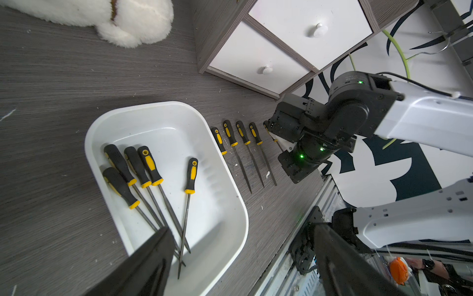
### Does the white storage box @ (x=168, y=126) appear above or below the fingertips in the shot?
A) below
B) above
B

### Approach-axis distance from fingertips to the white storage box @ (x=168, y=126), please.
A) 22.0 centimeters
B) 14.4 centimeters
A

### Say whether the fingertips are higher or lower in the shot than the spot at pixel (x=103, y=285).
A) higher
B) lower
A

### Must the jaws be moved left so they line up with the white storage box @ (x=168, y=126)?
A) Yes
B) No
A

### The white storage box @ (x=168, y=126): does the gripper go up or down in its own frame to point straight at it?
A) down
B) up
A

